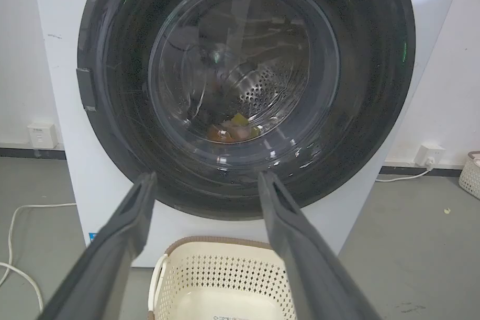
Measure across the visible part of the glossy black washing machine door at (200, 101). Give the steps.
Actual span ~ 49.4 cm
Opposite edges: (81, 101), (403, 101)
Apparent span = 403 - 81 = 322 px
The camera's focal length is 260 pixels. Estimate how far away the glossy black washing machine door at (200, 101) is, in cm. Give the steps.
Distance from the camera = focal length * actual span / apparent span = 260 * 49.4 / 322 = 39.9 cm
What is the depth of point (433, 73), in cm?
95.7
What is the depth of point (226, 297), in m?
0.610
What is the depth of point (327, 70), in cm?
42.1
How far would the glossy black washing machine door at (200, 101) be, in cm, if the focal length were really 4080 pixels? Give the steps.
Distance from the camera = focal length * actual span / apparent span = 4080 * 49.4 / 322 = 625.9 cm
